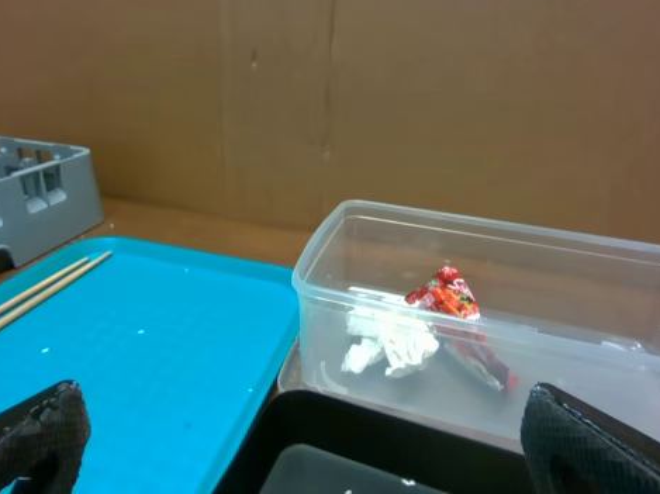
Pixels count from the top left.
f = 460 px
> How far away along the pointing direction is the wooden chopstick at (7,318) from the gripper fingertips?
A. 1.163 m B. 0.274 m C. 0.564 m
B. 0.274 m
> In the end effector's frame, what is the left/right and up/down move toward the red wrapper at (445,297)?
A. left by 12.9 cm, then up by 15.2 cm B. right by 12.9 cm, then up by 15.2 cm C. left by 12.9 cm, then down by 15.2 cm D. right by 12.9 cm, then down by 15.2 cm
D. right by 12.9 cm, then down by 15.2 cm
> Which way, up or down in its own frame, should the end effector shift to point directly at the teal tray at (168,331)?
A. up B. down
B. down
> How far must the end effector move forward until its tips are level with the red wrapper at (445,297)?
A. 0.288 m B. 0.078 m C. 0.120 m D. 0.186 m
A. 0.288 m
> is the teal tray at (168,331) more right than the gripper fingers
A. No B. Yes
A. No
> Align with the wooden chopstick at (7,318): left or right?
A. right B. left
B. left
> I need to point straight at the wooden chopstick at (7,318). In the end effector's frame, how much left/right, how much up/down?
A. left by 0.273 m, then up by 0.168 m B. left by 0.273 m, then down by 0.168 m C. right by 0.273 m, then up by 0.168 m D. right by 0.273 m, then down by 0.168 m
B. left by 0.273 m, then down by 0.168 m
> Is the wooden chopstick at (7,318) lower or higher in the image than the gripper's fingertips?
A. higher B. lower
A. higher
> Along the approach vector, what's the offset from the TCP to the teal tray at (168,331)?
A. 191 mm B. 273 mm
B. 273 mm
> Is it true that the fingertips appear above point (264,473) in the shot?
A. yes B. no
A. yes
